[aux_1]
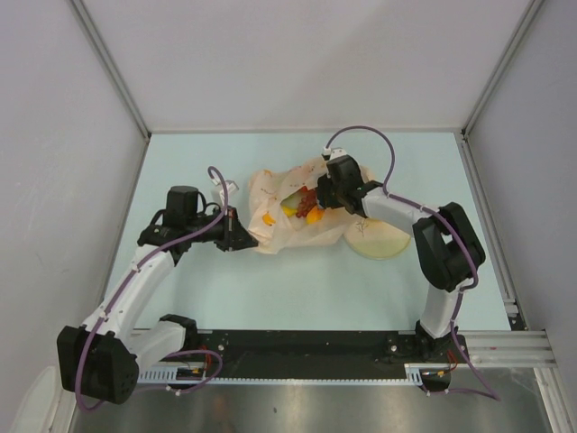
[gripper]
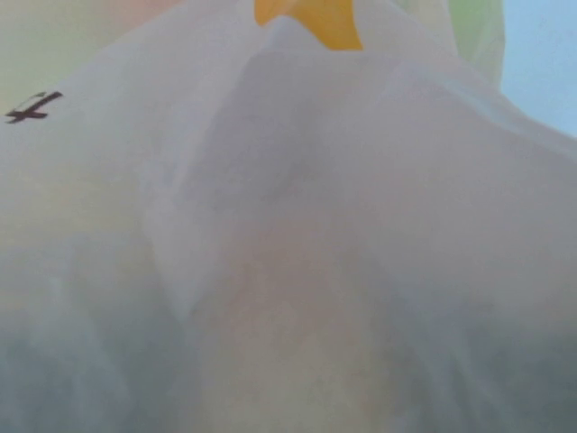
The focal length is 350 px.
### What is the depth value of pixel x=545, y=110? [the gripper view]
19.2 centimetres.

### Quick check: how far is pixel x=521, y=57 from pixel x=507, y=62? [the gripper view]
0.7 centimetres.

